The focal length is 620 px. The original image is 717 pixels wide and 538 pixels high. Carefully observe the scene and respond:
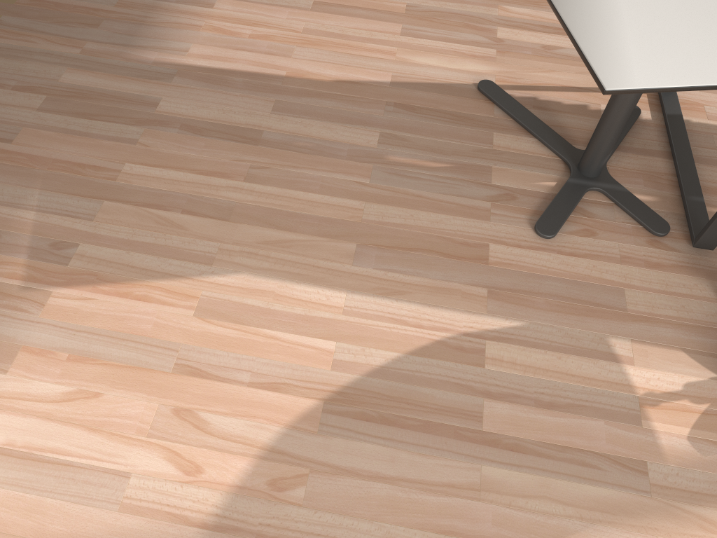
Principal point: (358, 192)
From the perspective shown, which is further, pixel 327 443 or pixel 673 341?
pixel 673 341

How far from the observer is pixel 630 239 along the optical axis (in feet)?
6.58

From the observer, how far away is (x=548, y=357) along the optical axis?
172 cm

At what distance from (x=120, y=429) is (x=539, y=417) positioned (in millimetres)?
1070

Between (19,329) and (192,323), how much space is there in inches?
18.4

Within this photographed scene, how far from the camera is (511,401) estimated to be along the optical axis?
1.64 meters

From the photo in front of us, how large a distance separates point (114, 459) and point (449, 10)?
221cm

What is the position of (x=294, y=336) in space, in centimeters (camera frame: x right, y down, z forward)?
(-18, 40, 172)

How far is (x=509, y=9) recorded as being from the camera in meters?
2.82

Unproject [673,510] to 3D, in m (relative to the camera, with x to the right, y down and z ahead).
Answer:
(0.76, 0.76, 1.48)

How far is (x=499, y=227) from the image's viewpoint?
2009mm

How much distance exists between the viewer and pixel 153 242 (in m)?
1.90

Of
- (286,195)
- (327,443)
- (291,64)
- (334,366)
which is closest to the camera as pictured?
(327,443)

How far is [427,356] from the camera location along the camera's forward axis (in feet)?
5.60

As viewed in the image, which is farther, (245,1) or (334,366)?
(245,1)

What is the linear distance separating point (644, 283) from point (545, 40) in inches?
48.1

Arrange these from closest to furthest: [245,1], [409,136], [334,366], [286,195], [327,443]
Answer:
1. [327,443]
2. [334,366]
3. [286,195]
4. [409,136]
5. [245,1]

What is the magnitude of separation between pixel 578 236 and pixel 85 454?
1548mm

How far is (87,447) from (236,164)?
98 centimetres

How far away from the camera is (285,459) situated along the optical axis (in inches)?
59.6

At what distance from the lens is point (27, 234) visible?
6.23ft

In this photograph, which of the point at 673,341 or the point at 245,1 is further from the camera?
the point at 245,1

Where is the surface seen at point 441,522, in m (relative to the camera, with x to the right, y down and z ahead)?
(0.19, 0.77, 1.44)
